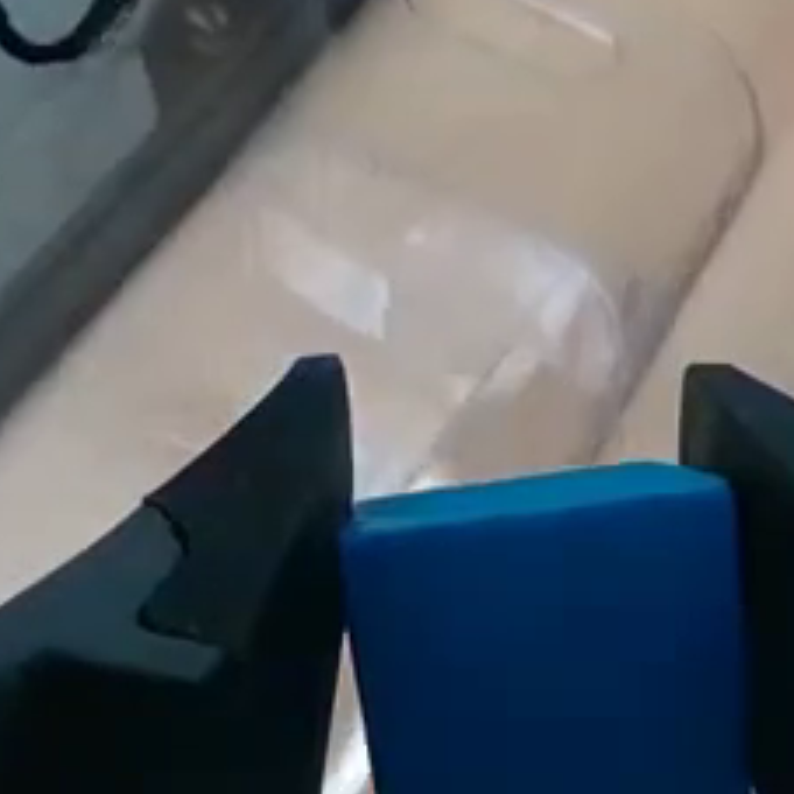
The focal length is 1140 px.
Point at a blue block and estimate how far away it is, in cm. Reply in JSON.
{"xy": [547, 606], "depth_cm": 8.5}
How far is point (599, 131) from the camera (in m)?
0.40
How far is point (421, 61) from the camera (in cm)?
41.4
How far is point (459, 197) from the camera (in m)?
0.38
